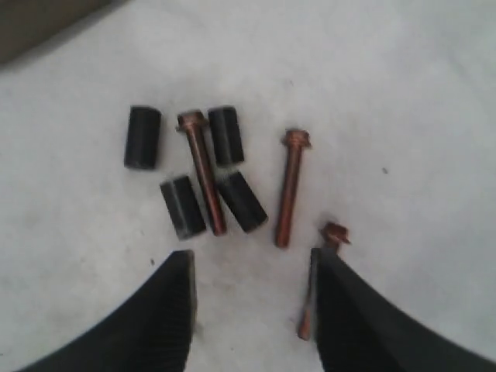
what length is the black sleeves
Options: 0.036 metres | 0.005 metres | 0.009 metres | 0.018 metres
0.036 metres
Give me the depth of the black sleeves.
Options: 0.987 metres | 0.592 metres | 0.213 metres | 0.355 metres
0.213 metres
